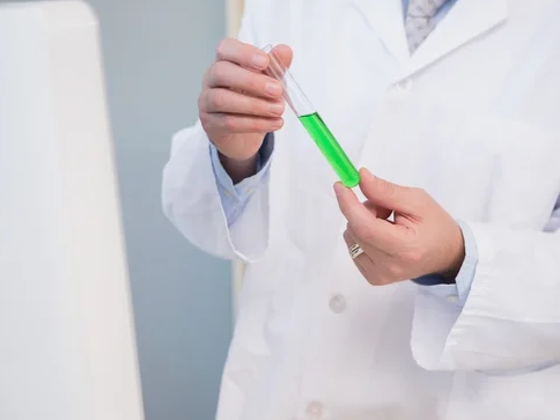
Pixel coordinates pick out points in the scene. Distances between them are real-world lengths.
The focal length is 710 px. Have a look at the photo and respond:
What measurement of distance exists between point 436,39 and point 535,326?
1.23 ft

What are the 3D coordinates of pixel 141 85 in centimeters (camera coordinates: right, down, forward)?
(-31, -28, 163)

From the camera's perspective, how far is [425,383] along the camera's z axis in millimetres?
871

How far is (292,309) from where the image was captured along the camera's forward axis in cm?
93

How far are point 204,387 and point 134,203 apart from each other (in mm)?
475

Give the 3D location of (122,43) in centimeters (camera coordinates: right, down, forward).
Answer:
(-36, -38, 163)

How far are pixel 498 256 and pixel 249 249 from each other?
1.09ft

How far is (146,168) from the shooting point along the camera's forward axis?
1.65 meters

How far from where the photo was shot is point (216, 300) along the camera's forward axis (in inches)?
66.3

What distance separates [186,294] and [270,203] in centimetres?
79

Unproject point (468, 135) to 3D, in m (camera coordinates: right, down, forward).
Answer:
(0.23, -0.09, 0.87)

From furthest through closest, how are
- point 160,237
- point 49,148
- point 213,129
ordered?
point 160,237 → point 213,129 → point 49,148

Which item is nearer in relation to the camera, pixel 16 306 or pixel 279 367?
pixel 16 306

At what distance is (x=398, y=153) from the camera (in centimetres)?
90

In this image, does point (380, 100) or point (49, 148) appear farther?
point (380, 100)

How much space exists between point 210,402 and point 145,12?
93 centimetres

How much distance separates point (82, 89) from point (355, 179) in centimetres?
35

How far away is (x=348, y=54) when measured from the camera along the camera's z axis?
94cm

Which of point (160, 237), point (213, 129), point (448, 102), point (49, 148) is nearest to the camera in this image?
point (49, 148)

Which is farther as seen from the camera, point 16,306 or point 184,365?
point 184,365

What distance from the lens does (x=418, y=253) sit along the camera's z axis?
0.66 m

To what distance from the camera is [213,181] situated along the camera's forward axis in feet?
2.88

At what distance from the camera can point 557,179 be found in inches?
33.3
